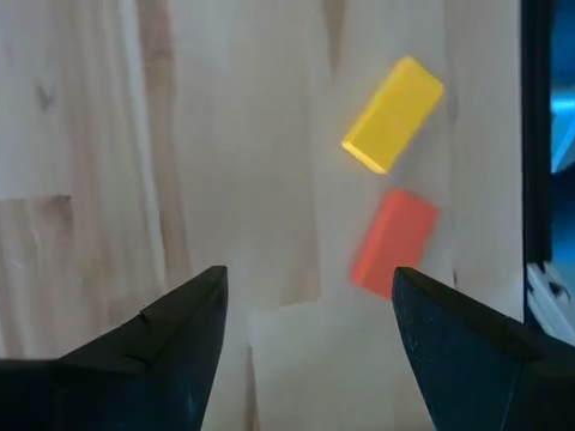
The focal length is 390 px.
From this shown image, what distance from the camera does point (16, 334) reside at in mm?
200

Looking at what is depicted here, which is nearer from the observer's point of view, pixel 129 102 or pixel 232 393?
pixel 129 102

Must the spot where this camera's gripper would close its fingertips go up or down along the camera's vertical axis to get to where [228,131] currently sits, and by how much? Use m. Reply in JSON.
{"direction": "up", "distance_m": 0.066}

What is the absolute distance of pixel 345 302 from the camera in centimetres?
23.6

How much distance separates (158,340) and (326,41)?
0.657ft

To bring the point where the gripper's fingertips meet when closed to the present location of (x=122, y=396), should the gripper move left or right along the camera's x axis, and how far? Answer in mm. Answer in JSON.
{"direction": "left", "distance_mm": 28}

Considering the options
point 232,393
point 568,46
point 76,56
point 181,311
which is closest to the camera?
point 181,311

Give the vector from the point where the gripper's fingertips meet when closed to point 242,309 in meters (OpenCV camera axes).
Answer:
(-0.035, 0.034, 0.114)

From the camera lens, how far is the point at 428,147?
0.777 ft

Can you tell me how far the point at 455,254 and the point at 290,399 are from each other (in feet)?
0.451

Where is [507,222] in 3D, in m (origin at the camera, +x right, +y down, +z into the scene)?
(0.143, 0.004, 0.253)

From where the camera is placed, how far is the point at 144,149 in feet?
0.672

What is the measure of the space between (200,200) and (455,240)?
160 millimetres

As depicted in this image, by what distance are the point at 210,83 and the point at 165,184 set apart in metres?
0.060

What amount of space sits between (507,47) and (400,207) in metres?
0.122

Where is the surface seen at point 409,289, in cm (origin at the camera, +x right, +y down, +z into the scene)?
(3.0, 1.8, 9.7)

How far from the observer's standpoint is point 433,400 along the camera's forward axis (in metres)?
0.086

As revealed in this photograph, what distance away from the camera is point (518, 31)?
0.241m

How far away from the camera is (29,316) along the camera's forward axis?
200 millimetres

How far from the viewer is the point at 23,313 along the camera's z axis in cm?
20.0

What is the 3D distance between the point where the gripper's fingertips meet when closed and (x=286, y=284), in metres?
0.120

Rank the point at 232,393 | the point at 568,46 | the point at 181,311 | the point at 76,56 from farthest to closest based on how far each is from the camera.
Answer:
the point at 568,46 → the point at 232,393 → the point at 76,56 → the point at 181,311

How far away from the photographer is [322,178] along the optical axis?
0.226 meters

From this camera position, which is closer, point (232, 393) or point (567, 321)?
point (232, 393)

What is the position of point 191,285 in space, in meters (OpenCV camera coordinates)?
(-0.022, 0.016, 0.089)
